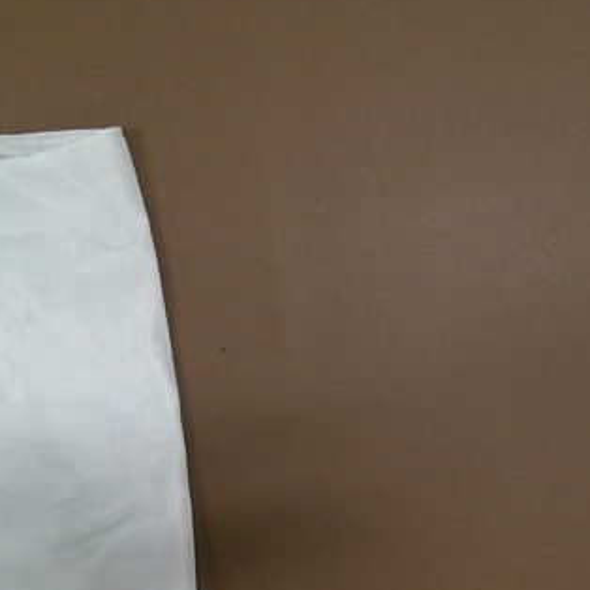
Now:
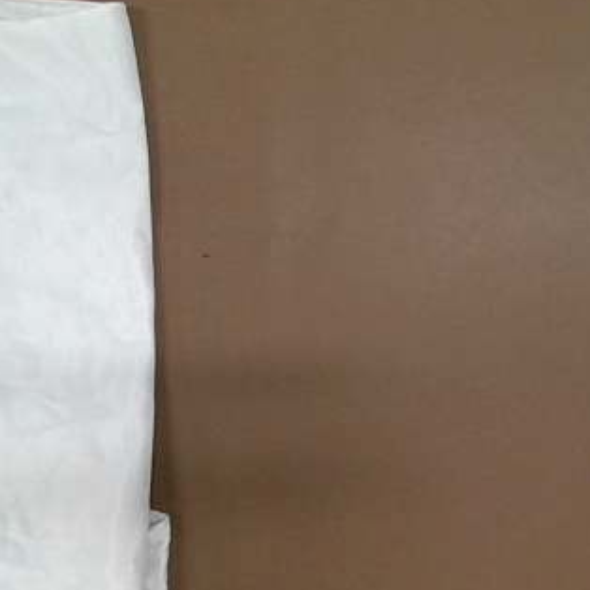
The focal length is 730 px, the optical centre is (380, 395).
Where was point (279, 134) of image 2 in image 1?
[279, 226]
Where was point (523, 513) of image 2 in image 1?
[563, 557]
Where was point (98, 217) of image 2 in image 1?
[117, 327]
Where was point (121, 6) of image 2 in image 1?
[117, 130]
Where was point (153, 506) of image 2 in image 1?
out of view
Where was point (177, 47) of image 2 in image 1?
[173, 160]
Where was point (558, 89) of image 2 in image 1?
[537, 149]
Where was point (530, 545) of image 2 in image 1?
[575, 587]
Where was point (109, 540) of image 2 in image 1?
out of view
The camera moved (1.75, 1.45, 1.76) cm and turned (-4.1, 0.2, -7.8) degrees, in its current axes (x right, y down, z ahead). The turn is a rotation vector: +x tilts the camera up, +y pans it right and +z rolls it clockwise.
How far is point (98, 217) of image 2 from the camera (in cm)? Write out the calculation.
In image 1: (117, 327)
Lens distortion: small
Without the rotation = (117, 327) rotated by (4.1, -0.2, 7.8) degrees = (127, 238)
Parallax in x = 127 − 98 = 29 px
Pixels from centre = 127 − 380 = -253 px
Depth = (focal length × move right − pixels from centre × move ahead) / parallax = (730 × 1.75 − (-253) × 1.76) / 29 = (1277.5 − (-445.28)) / 29 = 1722.78 / 29 = 59.4 cm
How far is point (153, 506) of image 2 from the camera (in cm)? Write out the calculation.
In image 1: out of view, so can't triangulate
Estimated depth ≈ 63.9 cm
